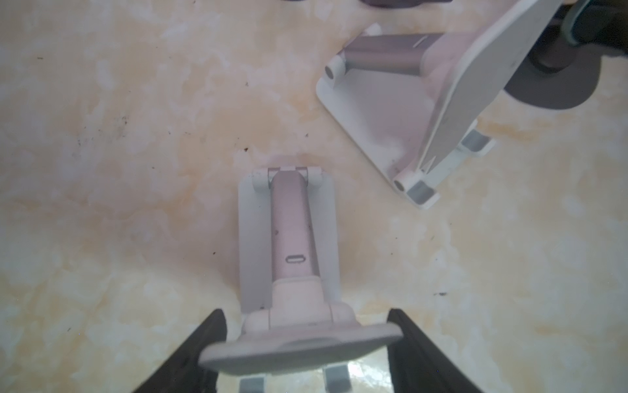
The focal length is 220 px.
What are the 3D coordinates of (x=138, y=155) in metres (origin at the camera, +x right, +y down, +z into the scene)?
(-0.126, -0.029, 0.166)

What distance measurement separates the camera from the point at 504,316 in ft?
0.497

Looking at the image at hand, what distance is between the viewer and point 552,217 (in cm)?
15.8

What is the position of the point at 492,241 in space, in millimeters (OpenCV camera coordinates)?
(134, 30, 157)

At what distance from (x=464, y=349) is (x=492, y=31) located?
0.175 metres

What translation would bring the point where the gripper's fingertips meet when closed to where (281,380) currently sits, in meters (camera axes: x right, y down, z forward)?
(-0.015, 0.065, 0.054)

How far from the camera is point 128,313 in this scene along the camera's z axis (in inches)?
6.08

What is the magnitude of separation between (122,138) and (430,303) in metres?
0.253

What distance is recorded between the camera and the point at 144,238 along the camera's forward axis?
16.0cm

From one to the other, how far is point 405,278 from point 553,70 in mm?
186

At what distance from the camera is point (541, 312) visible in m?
0.151

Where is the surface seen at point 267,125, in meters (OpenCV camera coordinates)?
(-0.029, -0.050, 0.167)

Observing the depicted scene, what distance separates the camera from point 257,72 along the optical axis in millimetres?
172

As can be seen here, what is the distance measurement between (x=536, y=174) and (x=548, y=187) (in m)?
0.012

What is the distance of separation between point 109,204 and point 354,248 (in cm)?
18.3

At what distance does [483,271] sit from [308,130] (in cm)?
15.8

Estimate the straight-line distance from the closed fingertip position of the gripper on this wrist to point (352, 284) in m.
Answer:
0.070

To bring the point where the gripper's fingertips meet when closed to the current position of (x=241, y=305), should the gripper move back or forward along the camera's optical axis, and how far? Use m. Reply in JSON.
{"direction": "forward", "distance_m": 0.051}

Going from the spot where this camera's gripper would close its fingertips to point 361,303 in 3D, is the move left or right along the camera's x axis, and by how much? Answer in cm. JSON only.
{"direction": "right", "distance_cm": 4.0}

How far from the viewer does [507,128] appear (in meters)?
0.165

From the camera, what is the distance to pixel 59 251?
15.9 cm

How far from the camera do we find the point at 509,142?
0.537ft

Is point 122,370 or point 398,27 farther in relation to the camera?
point 398,27

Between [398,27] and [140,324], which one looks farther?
[398,27]
